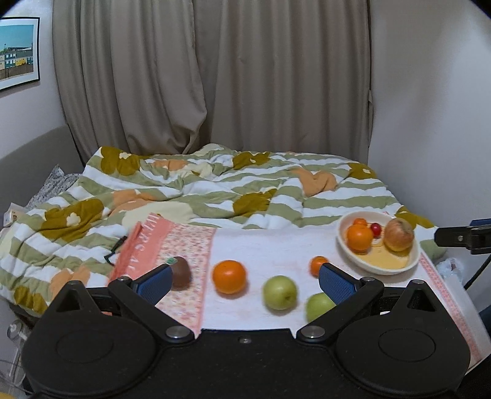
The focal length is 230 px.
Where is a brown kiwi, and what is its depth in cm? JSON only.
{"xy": [181, 272], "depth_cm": 37.1}
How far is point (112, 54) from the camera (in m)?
0.994
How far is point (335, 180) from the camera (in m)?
1.055
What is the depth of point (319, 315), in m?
0.288
